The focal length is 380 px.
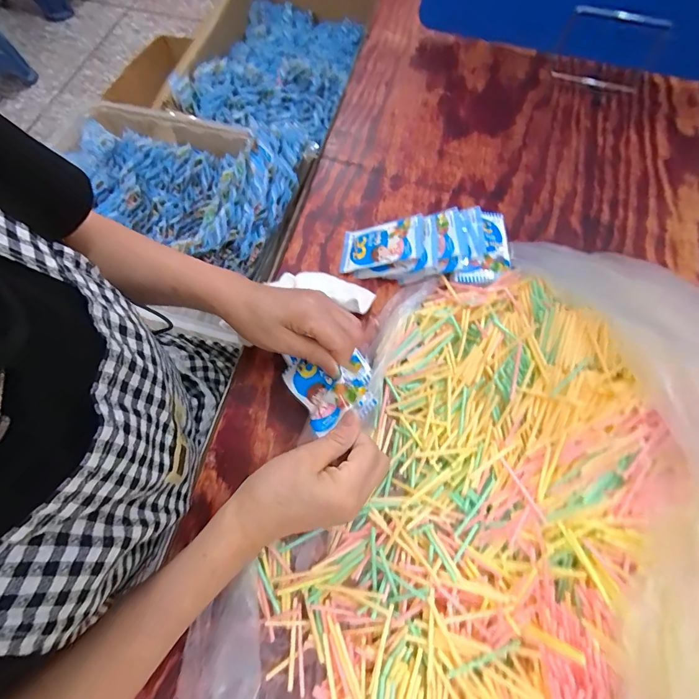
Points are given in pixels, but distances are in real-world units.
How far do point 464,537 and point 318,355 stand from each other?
0.686 ft

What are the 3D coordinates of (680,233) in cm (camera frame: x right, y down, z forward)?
(45.7, -16.0, 52.4)

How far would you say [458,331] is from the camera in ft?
1.383

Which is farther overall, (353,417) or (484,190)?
(484,190)

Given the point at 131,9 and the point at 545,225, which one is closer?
the point at 545,225

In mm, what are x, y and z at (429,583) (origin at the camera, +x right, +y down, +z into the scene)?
(67, 196, 318)

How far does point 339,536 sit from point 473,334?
248 millimetres

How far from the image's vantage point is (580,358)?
0.381m

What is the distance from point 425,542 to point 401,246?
31.4cm

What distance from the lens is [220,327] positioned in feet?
2.181

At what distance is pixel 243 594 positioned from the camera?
0.333m

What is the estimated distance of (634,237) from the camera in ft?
1.728

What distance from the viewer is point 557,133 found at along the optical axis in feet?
1.938

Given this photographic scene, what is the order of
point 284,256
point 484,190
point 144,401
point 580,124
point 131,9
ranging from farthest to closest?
point 131,9
point 580,124
point 484,190
point 284,256
point 144,401

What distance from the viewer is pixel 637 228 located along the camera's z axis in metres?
0.528

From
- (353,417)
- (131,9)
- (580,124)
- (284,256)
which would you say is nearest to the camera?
(353,417)

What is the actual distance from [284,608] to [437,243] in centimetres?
40.4

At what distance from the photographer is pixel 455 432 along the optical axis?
37.8 cm

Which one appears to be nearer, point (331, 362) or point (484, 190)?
point (331, 362)

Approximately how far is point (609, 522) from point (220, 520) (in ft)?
1.014

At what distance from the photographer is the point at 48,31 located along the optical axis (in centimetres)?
154.3

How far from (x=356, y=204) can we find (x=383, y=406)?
0.927 ft

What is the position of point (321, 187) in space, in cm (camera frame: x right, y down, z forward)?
(-3.9, -22.8, 53.4)
